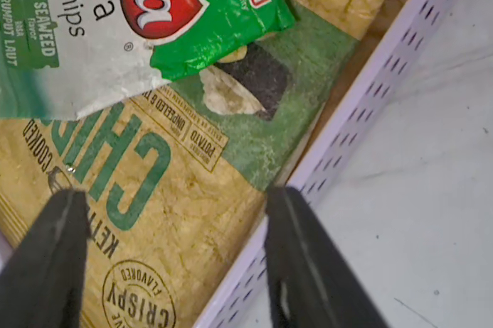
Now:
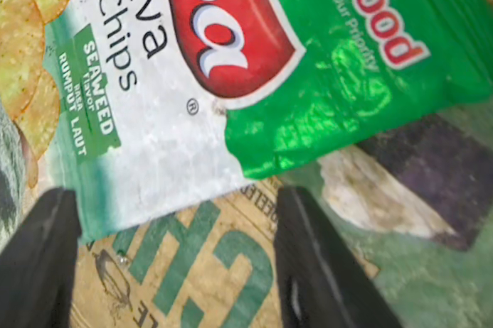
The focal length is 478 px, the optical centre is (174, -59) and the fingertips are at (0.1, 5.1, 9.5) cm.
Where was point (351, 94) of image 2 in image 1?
[231, 25]
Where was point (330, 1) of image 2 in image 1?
out of view
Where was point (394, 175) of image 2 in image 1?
[240, 82]
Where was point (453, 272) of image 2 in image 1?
[263, 133]
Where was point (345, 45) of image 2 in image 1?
out of view
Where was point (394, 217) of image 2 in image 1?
[237, 105]
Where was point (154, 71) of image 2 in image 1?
[101, 28]
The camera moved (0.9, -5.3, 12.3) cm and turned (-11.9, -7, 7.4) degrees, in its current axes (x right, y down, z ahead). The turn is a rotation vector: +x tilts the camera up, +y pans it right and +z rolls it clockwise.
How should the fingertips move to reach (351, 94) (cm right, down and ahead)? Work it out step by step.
In image 1: (231, 25)
Lens distortion: small
Corrected for the turn = (231, 25) rotated by (11.9, 7, -7.4) degrees = (294, -86)
Shift in y = -86 - 94 = -180 px
Pixels from centre = -86 - (-59) = -27 px
Depth = (focal length * move down - pixels from centre * move ahead) / shift = (478 * (-5.3) - (-27) * 12.3) / (-180) = (-2533.4 - (-332.1)) / (-180) = -2201.3 / (-180) = 12.2 cm
Right of the camera ~ 4.5 cm
Down from the camera ~ 3.7 cm
From the fingertips = (right, down, depth) - fingertips = (4.5, 3.7, 12.2) - (0.1, 5.1, 9.5) = (4.4, -1.4, 2.7) cm
Would the fingertips close on that exact spot? no
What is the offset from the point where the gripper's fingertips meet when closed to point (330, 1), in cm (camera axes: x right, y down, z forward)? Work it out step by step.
In image 1: out of view, so can't triangulate
Depth ~ 13.6 cm
Right of the camera = (x - centre x) * depth / focal length = (330 - 174) * 13.6 / 478 = 4.4 cm
Down from the camera = (y - centre y) * depth / focal length = (1 - (-59)) * 13.6 / 478 = 1.7 cm
From the fingertips = (right, down, depth) - fingertips = (4.4, 1.7, 13.6) - (0.1, 5.1, 9.5) = (4.3, -3.4, 4.1) cm
Would the fingertips close on that exact spot? no
